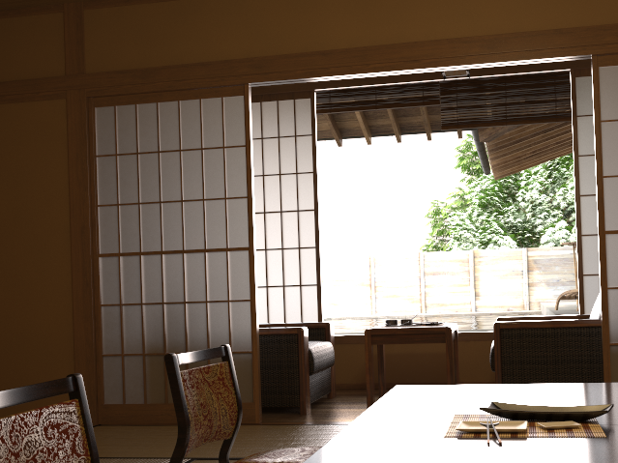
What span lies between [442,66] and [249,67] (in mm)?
1094

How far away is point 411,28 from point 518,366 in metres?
1.99

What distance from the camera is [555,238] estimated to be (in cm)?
1586

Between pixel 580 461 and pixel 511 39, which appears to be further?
pixel 511 39

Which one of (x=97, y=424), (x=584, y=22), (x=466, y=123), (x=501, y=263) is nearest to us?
(x=584, y=22)

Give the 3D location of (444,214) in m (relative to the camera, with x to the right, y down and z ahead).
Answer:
(3.28, -0.42, 20.68)

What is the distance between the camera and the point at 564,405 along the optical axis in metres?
2.61

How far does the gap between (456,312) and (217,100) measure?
16.8 ft

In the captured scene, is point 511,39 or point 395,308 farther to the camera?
point 395,308

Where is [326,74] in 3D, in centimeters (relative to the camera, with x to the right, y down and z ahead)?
(10, -87, 484)

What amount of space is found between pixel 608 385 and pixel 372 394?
2302mm

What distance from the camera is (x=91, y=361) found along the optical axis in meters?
5.07

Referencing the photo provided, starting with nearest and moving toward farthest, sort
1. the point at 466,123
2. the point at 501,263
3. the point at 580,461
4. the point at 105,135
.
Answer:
the point at 580,461
the point at 466,123
the point at 105,135
the point at 501,263

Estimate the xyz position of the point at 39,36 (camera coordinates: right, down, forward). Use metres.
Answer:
(-1.61, -1.16, 5.29)

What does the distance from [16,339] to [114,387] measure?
365cm

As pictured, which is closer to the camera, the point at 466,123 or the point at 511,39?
the point at 511,39

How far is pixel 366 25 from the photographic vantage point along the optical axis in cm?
481

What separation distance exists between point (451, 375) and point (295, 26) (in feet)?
7.34

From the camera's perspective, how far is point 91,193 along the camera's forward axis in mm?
5166

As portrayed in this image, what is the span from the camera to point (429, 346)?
6.28m

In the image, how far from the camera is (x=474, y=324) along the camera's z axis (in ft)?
28.9

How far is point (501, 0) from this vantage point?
4644 mm

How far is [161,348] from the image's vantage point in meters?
8.11
